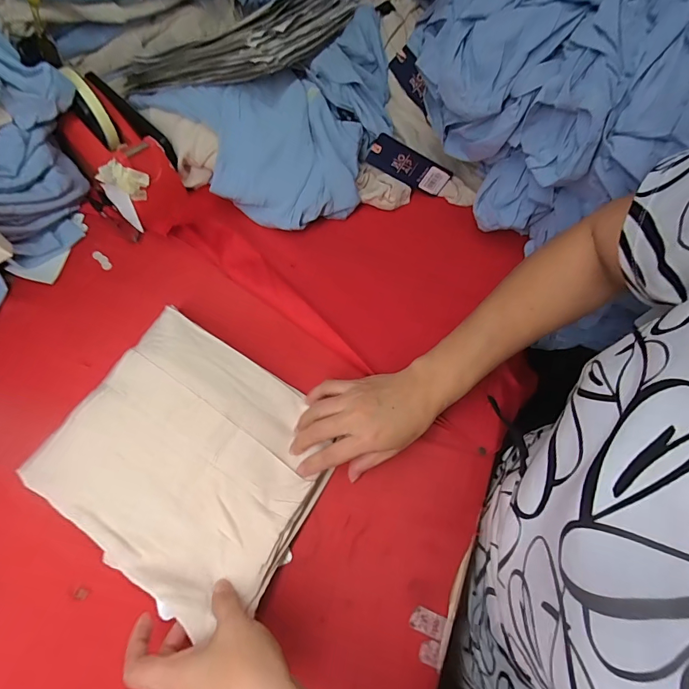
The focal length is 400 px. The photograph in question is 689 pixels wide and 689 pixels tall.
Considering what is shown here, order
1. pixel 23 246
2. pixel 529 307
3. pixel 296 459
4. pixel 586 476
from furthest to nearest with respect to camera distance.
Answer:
pixel 23 246
pixel 296 459
pixel 529 307
pixel 586 476

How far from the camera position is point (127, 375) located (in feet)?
1.29

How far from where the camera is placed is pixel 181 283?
0.48 meters

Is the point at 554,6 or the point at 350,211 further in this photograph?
the point at 350,211

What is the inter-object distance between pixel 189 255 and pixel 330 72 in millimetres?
300

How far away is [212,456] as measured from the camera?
0.38m

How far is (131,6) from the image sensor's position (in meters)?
0.56

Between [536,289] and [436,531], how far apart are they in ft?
0.82

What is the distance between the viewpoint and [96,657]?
333 mm

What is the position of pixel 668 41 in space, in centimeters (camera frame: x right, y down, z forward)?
(26.7, -25.0, 32.5)

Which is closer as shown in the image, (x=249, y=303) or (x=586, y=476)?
(x=586, y=476)

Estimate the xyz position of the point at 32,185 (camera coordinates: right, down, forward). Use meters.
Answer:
(-0.358, -0.183, 0.455)

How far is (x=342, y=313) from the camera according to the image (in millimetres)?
485

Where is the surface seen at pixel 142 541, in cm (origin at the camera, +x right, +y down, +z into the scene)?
(-18.1, 17.6, 35.4)

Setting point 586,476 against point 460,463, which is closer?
point 586,476

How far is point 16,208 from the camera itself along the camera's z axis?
44.1 cm

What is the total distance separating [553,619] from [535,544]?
1.75 inches

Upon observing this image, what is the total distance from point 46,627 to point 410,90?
71.7cm

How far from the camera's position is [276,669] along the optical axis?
0.26 metres

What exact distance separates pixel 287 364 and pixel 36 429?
0.26 metres

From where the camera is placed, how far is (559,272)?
33.6 cm

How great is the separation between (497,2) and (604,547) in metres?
0.47

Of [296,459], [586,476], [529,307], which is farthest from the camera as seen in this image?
[296,459]
